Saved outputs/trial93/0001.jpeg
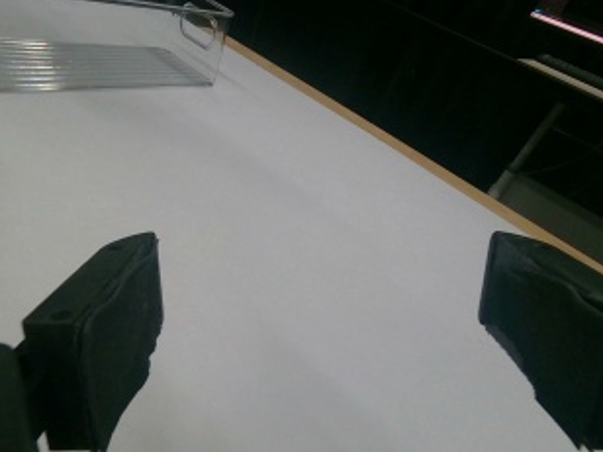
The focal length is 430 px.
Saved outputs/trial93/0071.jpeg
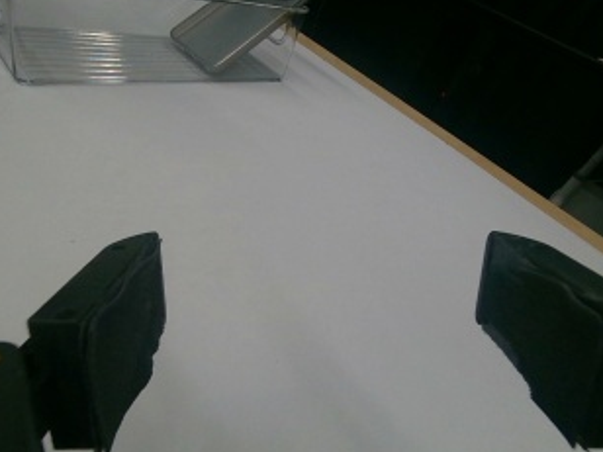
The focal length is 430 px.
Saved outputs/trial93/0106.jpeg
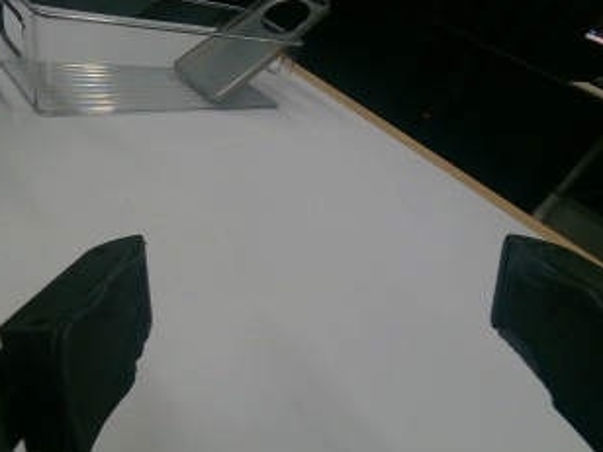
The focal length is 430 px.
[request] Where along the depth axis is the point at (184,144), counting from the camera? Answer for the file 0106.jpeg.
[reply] 0.34 metres
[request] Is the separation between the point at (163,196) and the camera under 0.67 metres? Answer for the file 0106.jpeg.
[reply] yes
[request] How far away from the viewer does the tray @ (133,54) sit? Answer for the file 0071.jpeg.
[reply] 0.36 metres
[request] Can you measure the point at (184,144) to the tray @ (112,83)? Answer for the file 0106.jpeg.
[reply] 0.07 metres
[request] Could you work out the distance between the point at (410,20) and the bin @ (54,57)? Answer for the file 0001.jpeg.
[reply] 1.02 metres
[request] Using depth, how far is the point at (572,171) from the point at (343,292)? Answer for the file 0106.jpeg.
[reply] 1.56 metres
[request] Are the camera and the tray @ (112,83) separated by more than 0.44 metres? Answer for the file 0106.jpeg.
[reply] no
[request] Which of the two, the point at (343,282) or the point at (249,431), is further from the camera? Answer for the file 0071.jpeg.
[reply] the point at (343,282)
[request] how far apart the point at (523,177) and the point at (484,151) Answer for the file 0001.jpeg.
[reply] 0.18 metres
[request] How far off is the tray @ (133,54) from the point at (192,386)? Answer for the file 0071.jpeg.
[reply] 0.30 metres
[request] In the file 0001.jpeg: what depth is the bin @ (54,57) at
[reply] 0.33 metres
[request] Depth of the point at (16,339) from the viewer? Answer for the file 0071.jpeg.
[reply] 0.15 metres
